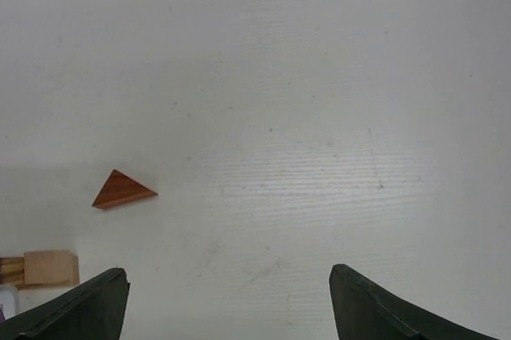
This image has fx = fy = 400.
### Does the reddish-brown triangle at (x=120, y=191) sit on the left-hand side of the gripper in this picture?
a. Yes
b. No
a

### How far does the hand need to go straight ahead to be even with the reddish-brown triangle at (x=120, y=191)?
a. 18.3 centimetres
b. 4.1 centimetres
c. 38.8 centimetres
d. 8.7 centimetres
a

